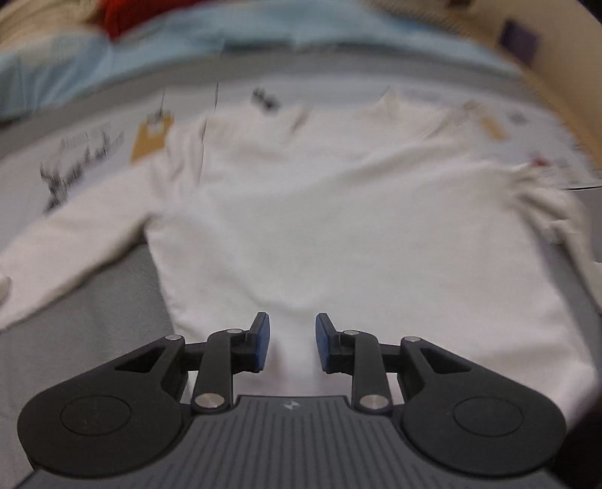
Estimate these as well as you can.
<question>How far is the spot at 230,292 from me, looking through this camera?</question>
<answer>244 mm</answer>
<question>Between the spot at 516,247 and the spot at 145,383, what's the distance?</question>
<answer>396 mm</answer>
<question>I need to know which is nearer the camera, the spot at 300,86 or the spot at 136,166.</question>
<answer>The spot at 136,166</answer>
